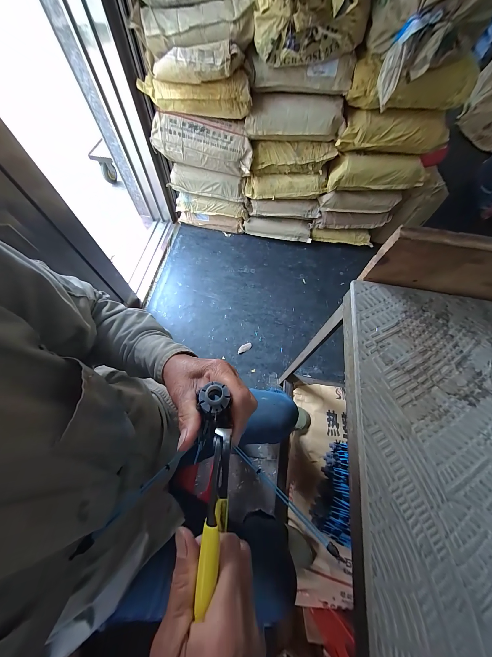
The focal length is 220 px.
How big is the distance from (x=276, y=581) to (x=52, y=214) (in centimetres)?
111.5

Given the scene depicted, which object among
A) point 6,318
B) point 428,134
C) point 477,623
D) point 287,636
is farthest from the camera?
point 428,134

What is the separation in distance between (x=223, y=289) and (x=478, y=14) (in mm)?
1206

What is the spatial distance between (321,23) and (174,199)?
87.6 centimetres

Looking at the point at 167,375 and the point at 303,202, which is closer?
the point at 167,375

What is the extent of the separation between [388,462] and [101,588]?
1.248 ft

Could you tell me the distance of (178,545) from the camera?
0.157m

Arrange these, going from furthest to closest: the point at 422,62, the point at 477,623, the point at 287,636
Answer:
the point at 422,62 > the point at 287,636 > the point at 477,623

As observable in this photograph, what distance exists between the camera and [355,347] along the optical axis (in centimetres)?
31.8

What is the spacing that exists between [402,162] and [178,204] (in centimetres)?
110.6

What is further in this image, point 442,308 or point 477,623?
point 442,308

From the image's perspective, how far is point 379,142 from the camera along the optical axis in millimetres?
889

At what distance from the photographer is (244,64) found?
30.97 inches

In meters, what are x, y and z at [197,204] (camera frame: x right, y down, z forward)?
(-0.274, -0.703, 1.222)

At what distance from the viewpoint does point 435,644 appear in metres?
0.196

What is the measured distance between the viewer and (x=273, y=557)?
1.373 feet

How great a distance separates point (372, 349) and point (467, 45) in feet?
3.693

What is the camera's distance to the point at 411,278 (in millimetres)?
349

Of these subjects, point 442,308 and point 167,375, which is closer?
point 167,375

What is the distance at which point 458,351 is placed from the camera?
0.319 meters

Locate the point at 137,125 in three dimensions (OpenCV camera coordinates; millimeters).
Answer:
(-475, -890, 948)

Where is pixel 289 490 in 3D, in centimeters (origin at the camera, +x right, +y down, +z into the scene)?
(15.1, 56.1, 74.7)

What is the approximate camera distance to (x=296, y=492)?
73.9 centimetres
